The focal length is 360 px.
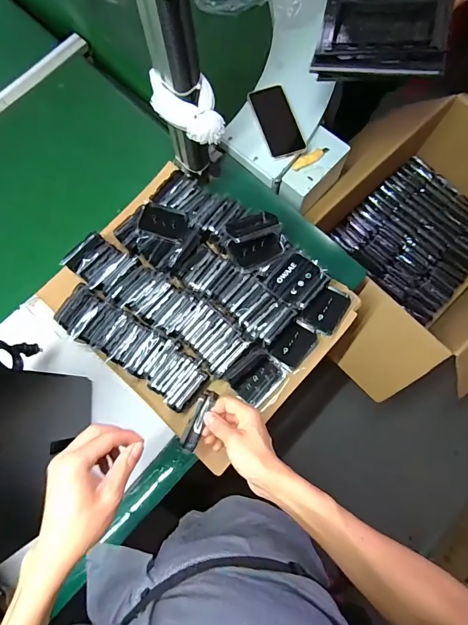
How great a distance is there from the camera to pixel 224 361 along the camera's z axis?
0.61 metres

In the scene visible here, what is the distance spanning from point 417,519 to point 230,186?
1449mm

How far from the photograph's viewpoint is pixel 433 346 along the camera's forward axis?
0.75 m

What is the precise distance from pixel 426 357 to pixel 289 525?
18.36 inches

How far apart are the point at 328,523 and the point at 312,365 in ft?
0.93

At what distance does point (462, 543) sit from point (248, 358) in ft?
3.90

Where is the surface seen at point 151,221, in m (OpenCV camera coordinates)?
(-0.154, -0.168, 0.662)

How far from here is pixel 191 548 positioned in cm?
43.0

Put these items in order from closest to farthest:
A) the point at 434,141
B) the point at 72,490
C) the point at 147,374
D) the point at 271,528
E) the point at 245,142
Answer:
the point at 72,490
the point at 271,528
the point at 147,374
the point at 245,142
the point at 434,141

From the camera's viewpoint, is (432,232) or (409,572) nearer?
(409,572)

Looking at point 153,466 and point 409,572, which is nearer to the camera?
point 409,572

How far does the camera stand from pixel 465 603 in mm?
341

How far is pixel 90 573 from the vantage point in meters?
0.52

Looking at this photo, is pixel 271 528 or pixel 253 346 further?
pixel 253 346

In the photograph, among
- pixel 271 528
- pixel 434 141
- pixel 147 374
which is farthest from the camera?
pixel 434 141

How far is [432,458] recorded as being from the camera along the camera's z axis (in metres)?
1.44

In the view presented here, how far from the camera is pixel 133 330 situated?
24.81 inches

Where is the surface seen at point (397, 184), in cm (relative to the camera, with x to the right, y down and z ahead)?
(48.1, -37.7, 107.0)

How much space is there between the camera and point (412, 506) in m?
1.44

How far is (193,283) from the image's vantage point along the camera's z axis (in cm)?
64.7

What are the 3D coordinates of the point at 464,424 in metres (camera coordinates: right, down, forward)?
(0.891, 0.431, 1.409)

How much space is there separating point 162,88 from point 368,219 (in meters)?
0.72

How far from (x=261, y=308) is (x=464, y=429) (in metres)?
1.23
